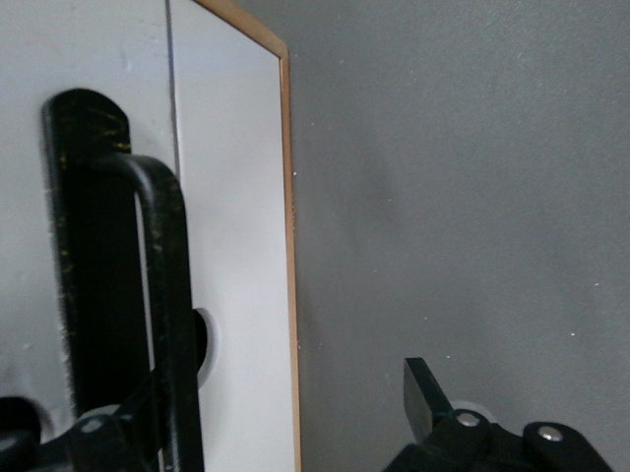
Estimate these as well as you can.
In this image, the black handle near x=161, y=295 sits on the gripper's left.
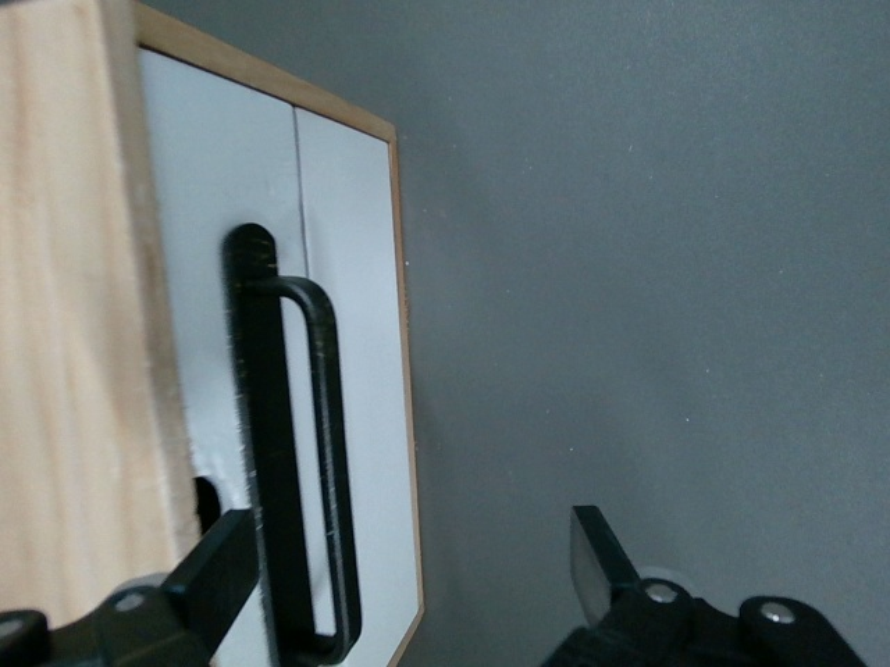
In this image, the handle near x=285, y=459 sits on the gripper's left.
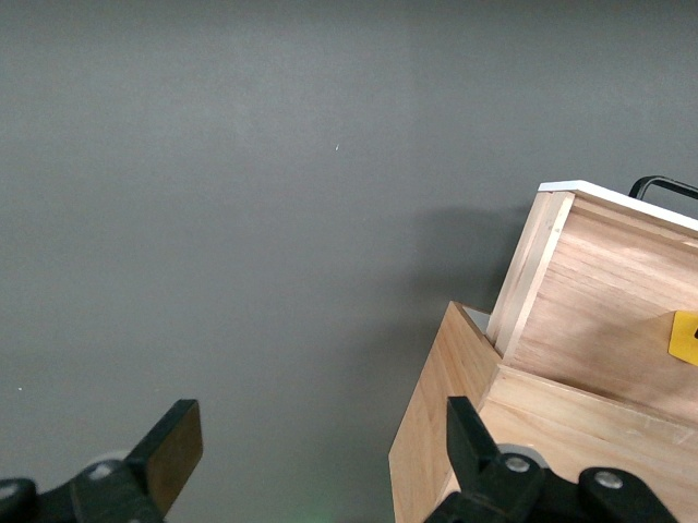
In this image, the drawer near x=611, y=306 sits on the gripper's right.
